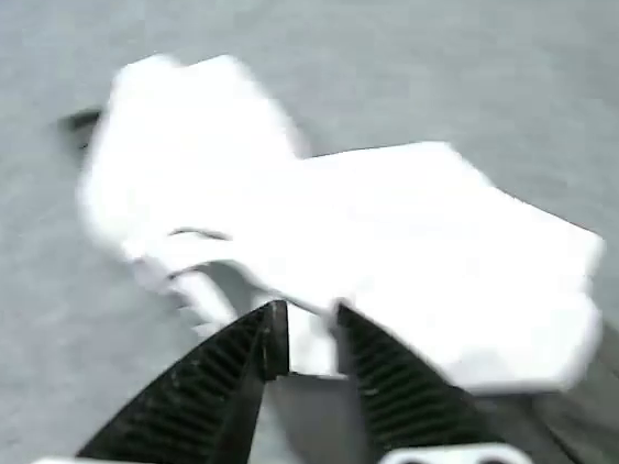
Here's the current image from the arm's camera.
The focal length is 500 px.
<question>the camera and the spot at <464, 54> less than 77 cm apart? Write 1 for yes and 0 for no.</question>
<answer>1</answer>
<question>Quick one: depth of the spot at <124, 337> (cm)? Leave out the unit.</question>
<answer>28.3</answer>
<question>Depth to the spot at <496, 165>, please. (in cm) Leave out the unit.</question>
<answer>30.9</answer>
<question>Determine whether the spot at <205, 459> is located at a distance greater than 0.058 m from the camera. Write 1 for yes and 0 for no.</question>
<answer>1</answer>
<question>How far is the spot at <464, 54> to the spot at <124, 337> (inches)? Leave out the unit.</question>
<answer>10.4</answer>
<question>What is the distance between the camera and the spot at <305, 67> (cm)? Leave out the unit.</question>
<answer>31.4</answer>
